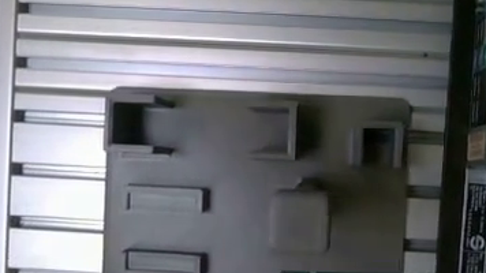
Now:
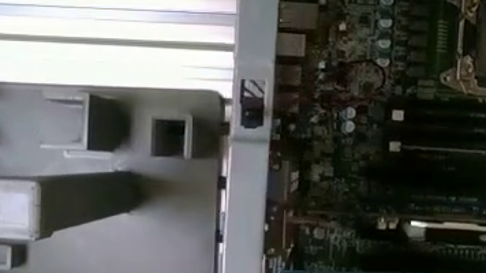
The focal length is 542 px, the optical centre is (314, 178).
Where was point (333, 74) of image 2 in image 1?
out of view
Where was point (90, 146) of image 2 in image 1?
[295, 155]
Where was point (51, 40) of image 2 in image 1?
[235, 46]
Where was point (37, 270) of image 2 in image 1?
out of view
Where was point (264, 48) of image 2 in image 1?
out of view
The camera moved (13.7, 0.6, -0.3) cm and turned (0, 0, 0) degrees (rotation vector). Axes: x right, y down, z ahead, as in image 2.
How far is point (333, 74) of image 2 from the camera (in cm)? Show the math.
In image 1: out of view, so can't triangulate
Depth by eye ≈ 36.9 cm
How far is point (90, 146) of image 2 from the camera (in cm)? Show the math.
In image 1: (295, 155)
Lens distortion: small
Corrected for the turn = (295, 155) rotated by (0, 0, 0) degrees = (295, 155)
Shift in x = 295 − 90 = 205 px
Pixels from centre = 295 − 314 = -19 px
Depth = (focal length × move right − pixels from centre × move ahead) / shift = (542 × 13.7 − (-19) × (-0.3)) / 205 = (7425.4 − 5.7) / 205 = 7419.7 / 205 = 36.2 cm
